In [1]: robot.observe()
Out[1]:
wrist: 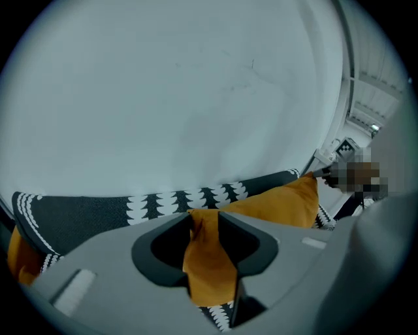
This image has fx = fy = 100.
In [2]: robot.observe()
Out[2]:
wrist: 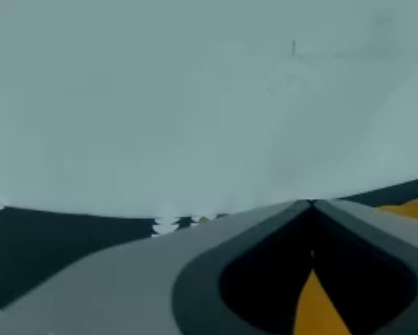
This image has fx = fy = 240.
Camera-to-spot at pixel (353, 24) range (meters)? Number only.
0.271
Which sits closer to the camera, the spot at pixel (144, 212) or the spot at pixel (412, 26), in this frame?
spot at pixel (412, 26)
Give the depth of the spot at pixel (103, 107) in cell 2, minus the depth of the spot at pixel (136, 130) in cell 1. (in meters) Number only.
0.241
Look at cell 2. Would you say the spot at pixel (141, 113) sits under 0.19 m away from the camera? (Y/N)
N
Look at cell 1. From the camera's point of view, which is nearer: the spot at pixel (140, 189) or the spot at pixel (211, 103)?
spot at pixel (211, 103)
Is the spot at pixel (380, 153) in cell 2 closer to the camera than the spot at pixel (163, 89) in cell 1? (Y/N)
N
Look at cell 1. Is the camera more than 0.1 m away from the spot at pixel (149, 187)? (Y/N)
Y
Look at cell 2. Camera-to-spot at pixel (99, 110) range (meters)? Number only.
0.385
